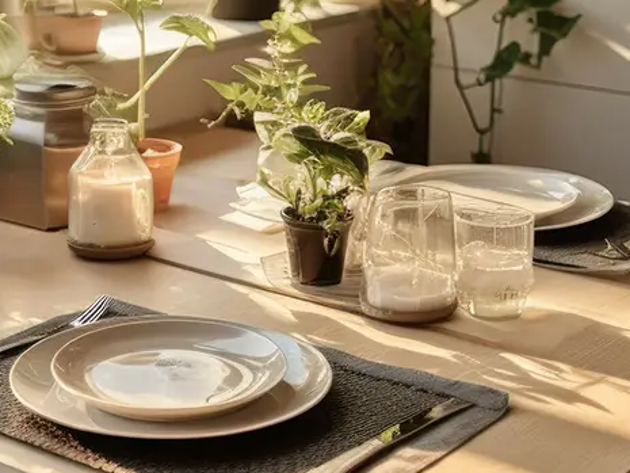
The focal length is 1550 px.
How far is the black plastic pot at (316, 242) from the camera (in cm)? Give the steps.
Edge pixels: (286, 208), (339, 283)
Physical span ≈ 10.3 cm
Apparent span = √((339 − 286)² + (283 − 208)²) = 92 px
Distance = focal length × physical span / apparent span = 1550 × 10.3 / 92 = 173.5 cm
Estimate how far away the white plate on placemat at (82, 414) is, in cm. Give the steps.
Edge pixels: (7, 378), (333, 378)
Physical span ≈ 29.0 cm
Apparent span = 333 − 7 = 326 px
Distance = focal length × physical span / apparent span = 1550 × 29.0 / 326 = 137.9 cm
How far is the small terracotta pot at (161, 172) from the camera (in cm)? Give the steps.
Edge pixels: (146, 137), (166, 207)
Physical span ≈ 9.5 cm
Apparent span = √((166 − 146)² + (207 − 137)²) = 73 px
Distance = focal length × physical span / apparent span = 1550 × 9.5 / 73 = 201.7 cm
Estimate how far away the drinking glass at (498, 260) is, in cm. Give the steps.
Edge pixels: (492, 203), (492, 319)
Physical span ≈ 12.4 cm
Apparent span = 319 − 203 = 116 px
Distance = focal length × physical span / apparent span = 1550 × 12.4 / 116 = 165.7 cm
